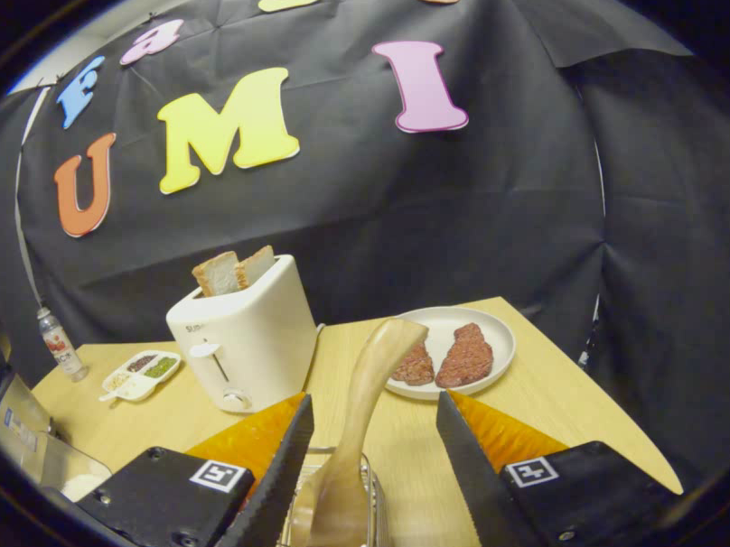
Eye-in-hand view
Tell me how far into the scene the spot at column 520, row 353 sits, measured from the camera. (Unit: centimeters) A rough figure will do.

33 cm.

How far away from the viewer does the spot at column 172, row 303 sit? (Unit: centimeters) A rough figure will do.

61 cm.

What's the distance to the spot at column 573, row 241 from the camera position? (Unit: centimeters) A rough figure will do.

62 cm.

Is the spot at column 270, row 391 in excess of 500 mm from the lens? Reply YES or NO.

NO.

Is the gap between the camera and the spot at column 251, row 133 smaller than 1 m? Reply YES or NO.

YES.

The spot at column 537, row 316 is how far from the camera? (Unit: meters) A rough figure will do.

0.70 m.

